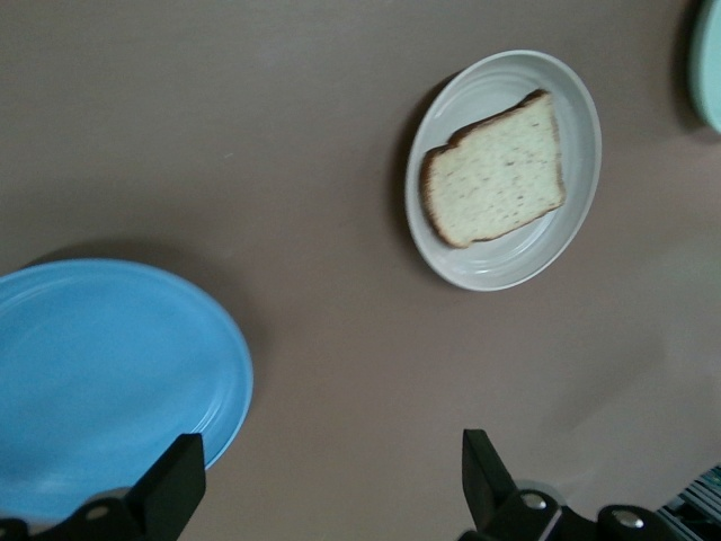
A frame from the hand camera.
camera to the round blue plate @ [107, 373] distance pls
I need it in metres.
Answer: 0.31
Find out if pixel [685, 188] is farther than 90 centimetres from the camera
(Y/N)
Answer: N.
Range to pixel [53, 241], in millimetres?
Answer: 277
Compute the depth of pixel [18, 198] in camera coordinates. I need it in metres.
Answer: 0.26
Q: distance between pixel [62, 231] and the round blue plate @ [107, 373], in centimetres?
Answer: 10
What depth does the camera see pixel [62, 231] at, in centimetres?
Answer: 28
